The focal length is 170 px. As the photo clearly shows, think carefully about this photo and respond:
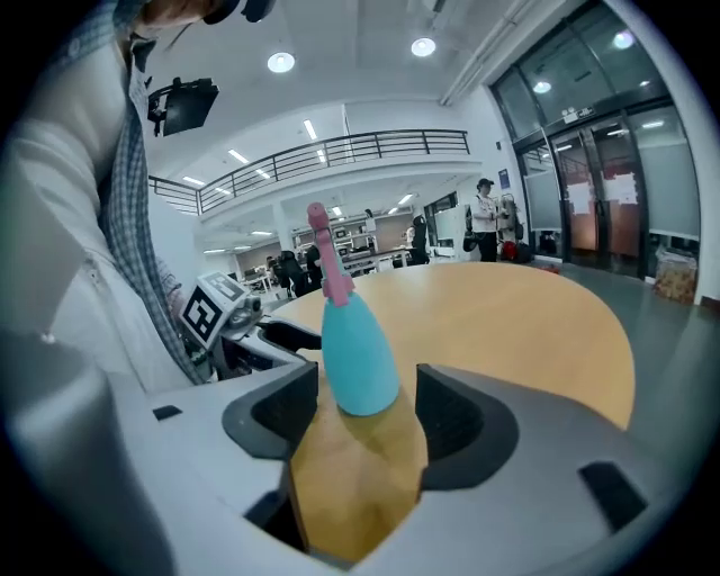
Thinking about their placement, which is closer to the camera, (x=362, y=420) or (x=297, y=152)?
(x=362, y=420)

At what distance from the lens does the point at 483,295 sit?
0.35m

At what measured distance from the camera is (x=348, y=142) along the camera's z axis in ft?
11.03

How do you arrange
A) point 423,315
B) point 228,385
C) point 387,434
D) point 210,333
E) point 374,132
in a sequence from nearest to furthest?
point 228,385
point 387,434
point 210,333
point 423,315
point 374,132

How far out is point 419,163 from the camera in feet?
10.93

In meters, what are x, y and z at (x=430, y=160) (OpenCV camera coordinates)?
(1.530, -2.836, 3.247)

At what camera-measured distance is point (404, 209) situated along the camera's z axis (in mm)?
5114

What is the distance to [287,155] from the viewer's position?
341.7 cm

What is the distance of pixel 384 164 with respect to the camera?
3.30m

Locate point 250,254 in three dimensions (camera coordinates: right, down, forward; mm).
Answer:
(-3652, -935, 4849)

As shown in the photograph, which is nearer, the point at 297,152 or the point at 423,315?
the point at 423,315

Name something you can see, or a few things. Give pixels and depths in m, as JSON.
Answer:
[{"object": "bottle", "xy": [354, 349], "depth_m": 0.134}]

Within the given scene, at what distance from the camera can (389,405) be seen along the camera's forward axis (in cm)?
14.7

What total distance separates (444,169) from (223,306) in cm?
470.2

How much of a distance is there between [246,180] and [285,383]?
5.27m

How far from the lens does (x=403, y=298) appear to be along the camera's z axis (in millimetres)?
441

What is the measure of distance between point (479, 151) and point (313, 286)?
483.7 centimetres

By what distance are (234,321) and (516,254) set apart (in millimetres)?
4374
